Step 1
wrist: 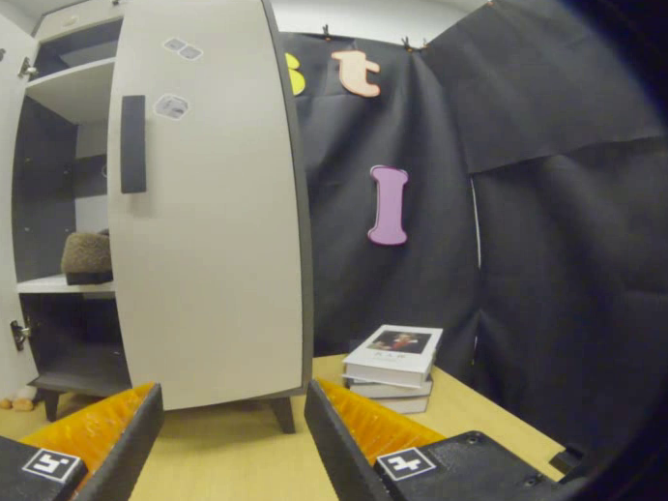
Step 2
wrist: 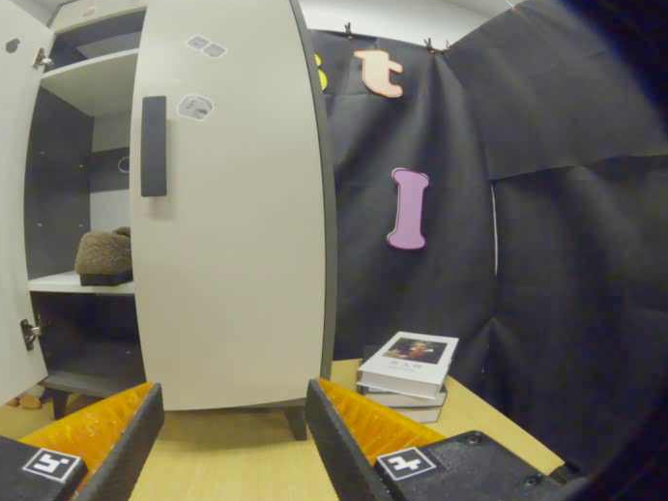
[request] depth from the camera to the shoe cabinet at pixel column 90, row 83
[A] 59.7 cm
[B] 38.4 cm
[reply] B
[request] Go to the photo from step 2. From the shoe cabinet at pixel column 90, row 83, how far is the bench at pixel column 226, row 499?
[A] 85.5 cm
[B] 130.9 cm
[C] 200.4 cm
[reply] A
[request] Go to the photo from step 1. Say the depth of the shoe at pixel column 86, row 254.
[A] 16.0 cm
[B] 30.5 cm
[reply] B
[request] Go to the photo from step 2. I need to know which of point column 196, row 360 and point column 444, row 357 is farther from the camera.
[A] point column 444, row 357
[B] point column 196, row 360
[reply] A
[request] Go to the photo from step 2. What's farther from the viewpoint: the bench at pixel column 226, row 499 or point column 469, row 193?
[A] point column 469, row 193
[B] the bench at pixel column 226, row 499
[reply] A
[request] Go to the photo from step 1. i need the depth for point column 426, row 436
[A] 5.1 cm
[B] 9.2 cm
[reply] B
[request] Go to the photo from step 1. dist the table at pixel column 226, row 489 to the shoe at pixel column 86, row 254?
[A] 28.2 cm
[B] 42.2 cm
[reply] B
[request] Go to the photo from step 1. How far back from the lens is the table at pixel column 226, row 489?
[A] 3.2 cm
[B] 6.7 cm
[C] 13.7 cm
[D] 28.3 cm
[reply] D
